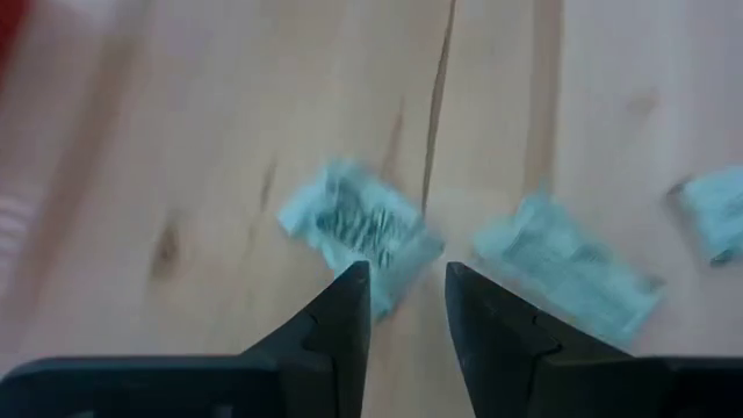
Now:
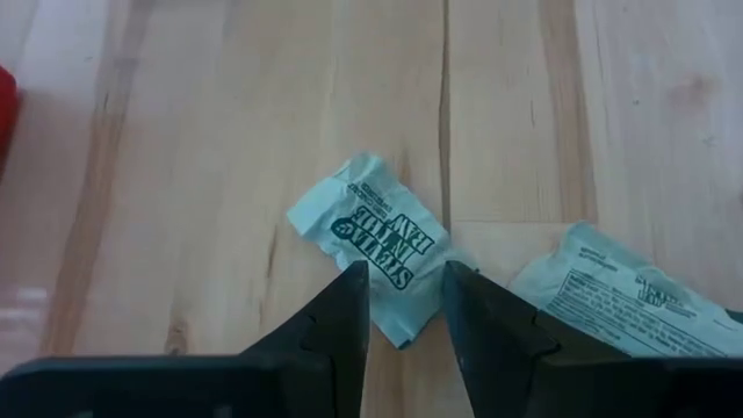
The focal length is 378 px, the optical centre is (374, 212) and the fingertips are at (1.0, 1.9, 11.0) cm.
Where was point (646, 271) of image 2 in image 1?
[584, 237]
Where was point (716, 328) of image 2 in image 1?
[630, 285]
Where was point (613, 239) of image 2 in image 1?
[563, 212]
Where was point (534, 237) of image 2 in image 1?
[499, 202]
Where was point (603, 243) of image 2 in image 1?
[553, 214]
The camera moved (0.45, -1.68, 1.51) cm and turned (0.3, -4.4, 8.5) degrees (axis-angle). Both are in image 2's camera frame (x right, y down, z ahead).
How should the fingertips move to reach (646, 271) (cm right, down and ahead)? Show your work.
Match in image 1: (584, 237)
Lens distortion: small
Corrected for the turn = (584, 237) rotated by (-0.3, 4.4, -8.5) degrees = (625, 205)
Disparity in y = 205 − 271 = -66 px
Pixels from centre = 205 − 212 = -7 px
Depth = (focal length × move down − pixels from centre × move ahead) / disparity = (378 × (-1.68) − (-7) × 1.51) / (-66) = (-635.04 − (-10.57)) / (-66) = -624.47 / (-66) = 9.5 cm
Right of the camera = (x − centre x) × depth / focal length = (646 − 374) × 9.5 / 378 = 6.8 cm
Down from the camera = (y − centre y) × depth / focal length = (271 − 212) × 9.5 / 378 = 1.5 cm
Offset = (right, down, depth) − fingertips = (6.8, 1.5, 9.5) − (1.0, 1.9, 11.0) = (5.8, -0.4, -1.5) cm
If I closed now, would that point be between the fingertips? no
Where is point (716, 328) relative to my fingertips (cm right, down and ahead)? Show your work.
Match in image 1: (630, 285)
Lens distortion: small
Corrected for the turn = (630, 285) rotated by (-0.3, 4.4, -8.5) degrees = (684, 248)
Disparity in y = 248 − 328 = -80 px
Pixels from centre = 248 − 212 = 36 px
Depth = (focal length × move down − pixels from centre × move ahead) / disparity = (378 × (-1.68) − 36 × 1.51) / (-80) = (-635.04 − 54.36) / (-80) = -689.4 / (-80) = 8.6 cm
Right of the camera = (x − centre x) × depth / focal length = (716 − 374) × 8.6 / 378 = 7.8 cm
Down from the camera = (y − centre y) × depth / focal length = (328 − 212) × 8.6 / 378 = 2.6 cm
Offset = (right, down, depth) − fingertips = (7.8, 2.6, 8.6) − (1.0, 1.9, 11.0) = (6.8, 0.7, -2.4) cm
If I closed now, would that point be between the fingertips? no
